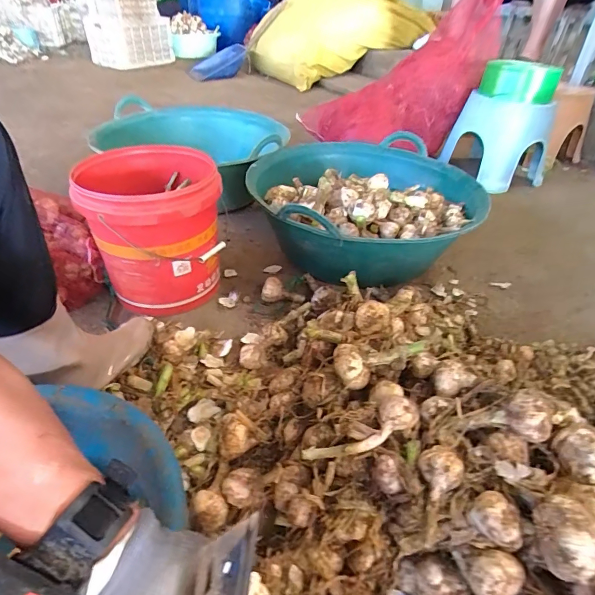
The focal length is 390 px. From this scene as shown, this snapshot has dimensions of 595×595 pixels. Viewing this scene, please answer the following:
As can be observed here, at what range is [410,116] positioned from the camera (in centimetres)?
145.0

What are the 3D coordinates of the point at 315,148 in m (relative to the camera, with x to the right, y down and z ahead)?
(0.051, -0.425, 1.117)

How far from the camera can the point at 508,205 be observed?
1367mm

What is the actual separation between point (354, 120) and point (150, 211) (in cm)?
96.3

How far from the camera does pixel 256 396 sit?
0.607 metres

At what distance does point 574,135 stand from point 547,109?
1.807 feet

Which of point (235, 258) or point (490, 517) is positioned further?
point (235, 258)

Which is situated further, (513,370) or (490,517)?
(513,370)

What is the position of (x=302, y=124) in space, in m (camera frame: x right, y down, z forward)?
(0.021, -0.740, 1.669)

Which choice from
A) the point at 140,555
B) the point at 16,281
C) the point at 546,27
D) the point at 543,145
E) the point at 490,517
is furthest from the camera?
the point at 546,27

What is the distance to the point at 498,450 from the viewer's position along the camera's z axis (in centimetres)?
40.9

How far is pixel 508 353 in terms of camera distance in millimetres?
702

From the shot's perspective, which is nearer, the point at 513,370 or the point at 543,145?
the point at 513,370

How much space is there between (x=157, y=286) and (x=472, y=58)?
5.451ft

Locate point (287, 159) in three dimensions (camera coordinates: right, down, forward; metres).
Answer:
(-0.028, -0.377, 1.069)

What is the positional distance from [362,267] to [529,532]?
1.806 feet

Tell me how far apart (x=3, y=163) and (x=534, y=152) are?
5.363 ft

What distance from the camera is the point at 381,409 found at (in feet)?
1.474

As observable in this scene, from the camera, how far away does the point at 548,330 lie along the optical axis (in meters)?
0.833

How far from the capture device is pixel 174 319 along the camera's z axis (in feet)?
2.574

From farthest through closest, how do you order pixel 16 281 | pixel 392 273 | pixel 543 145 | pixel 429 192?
pixel 543 145
pixel 429 192
pixel 392 273
pixel 16 281

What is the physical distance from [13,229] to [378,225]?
657mm

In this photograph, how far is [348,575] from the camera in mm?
411
